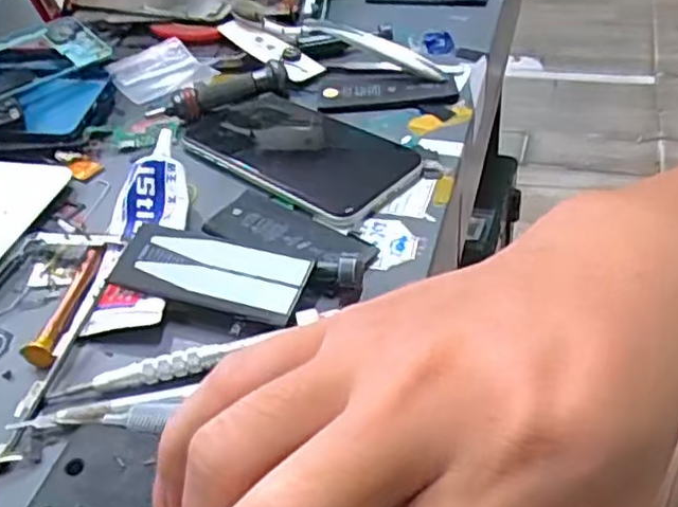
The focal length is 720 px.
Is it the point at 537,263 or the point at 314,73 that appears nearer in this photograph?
the point at 537,263

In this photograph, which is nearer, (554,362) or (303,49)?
(554,362)

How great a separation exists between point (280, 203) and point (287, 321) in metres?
0.105

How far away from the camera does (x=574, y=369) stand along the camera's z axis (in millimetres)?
159

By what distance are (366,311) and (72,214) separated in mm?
277

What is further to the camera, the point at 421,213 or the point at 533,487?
the point at 421,213

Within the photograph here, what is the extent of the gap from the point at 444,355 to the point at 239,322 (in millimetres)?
175

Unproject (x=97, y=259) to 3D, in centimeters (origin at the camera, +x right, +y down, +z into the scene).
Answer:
(-12.6, 0.3, 37.3)

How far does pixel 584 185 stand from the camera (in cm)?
167.5

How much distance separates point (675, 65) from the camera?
6.693 feet

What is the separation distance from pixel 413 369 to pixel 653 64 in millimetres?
2215

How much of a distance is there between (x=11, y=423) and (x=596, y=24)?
244.2 centimetres

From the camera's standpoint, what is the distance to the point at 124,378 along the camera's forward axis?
30.8cm

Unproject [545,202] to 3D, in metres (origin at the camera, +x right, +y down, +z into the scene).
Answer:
(0.459, -0.113, 1.595)

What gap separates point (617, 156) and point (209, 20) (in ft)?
4.497

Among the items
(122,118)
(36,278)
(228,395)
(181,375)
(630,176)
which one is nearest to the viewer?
(228,395)

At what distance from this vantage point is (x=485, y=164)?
1.130 metres

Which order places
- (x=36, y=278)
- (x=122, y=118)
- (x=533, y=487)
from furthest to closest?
(x=122, y=118)
(x=36, y=278)
(x=533, y=487)

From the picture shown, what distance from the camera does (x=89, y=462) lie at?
266 mm

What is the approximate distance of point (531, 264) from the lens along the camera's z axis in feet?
0.660

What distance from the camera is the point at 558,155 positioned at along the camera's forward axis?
174.8cm

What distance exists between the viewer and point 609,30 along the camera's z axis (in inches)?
90.29

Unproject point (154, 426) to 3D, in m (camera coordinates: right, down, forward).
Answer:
(-0.072, 0.067, 0.278)
